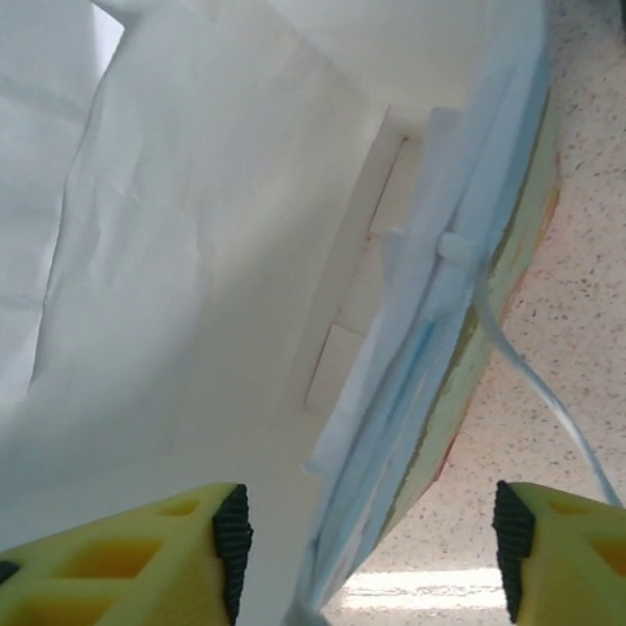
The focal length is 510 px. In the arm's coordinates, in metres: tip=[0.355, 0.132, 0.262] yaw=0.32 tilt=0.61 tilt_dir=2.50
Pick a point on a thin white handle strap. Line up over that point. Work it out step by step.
Thin white handle strap: at (531, 378)
Going straight down, the gripper lands at: (516, 381)
Gap right in the image ~ 0.009 m
Gap up in the image ~ 0.002 m
Image right, in the arm's axes = (cos(yaw), sin(yaw)) = (cos(0.32), sin(0.32)) = (0.949, 0.315)
Image up, in the arm's axes = (-sin(yaw), cos(yaw)) = (-0.315, 0.949)
Move = gap right * image right + gap up * image up = 0.009 * (0.949, 0.315) + 0.002 * (-0.315, 0.949) = (0.008, 0.005) m
Target = tip + move = (0.355, 0.132) + (0.008, 0.005) = (0.363, 0.137) m
Length of the move = sqrt(0.008**2 + 0.005**2) = 0.009 m
Already lined up (within 0.02 m)? 0.009 < 0.02, so yes
